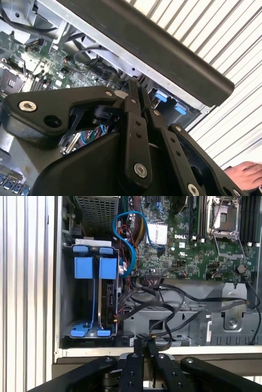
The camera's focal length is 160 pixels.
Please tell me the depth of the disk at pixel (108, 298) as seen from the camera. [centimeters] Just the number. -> 21.0
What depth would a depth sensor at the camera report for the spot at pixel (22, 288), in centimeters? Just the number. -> 32.9
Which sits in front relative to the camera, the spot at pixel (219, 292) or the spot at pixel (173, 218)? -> spot at pixel (219, 292)
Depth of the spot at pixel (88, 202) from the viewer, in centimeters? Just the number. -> 20.4
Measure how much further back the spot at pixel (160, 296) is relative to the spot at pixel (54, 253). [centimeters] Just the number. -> 16.0
